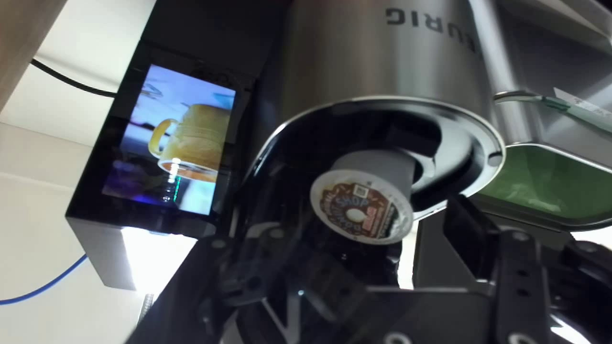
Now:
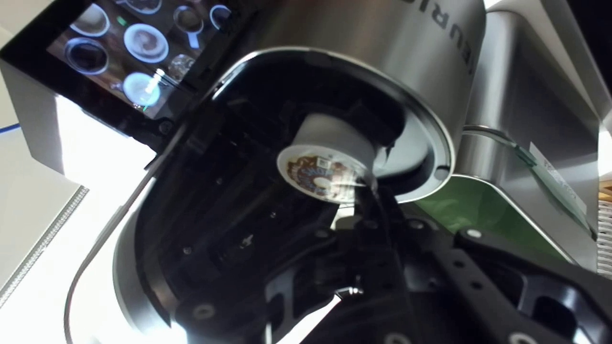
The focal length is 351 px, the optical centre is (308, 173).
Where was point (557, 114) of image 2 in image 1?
[564, 49]
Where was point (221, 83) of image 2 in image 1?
[259, 160]
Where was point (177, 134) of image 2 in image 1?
[234, 218]
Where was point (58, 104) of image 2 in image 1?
[124, 235]
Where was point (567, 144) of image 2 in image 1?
[588, 73]
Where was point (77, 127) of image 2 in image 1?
[144, 247]
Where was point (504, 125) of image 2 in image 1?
[520, 82]
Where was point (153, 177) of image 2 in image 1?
hidden
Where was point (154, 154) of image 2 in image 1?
hidden
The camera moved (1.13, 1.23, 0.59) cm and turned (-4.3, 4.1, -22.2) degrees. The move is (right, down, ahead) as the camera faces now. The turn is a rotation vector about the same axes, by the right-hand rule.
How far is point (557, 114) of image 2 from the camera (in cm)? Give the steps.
Same point in image 1: (564, 49)
Lens distortion: small
Corrected for the turn = (564, 49) rotated by (4.3, -4.1, 22.2) degrees = (563, 126)
Shift in y = 126 − 114 = 12 px
Pixels from centre = 126 − 173 = -47 px
Depth = (focal length × move down − pixels from centre × move ahead) / shift = (351 × 1.23 − (-47) × 0.59) / 12 = (431.73 − (-27.73)) / 12 = 459.46 / 12 = 38.3 cm
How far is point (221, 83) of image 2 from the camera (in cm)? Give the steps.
Same point in image 1: (259, 160)
Lens distortion: small
Corrected for the turn = (259, 160) rotated by (4.3, -4.1, 22.2) degrees = (247, 111)
Shift in y = 111 − 83 = 28 px
Pixels from centre = 111 − 173 = -62 px
Depth = (focal length × move down − pixels from centre × move ahead) / shift = (351 × 1.23 − (-62) × 0.59) / 28 = (431.73 − (-36.58)) / 28 = 468.31 / 28 = 16.7 cm
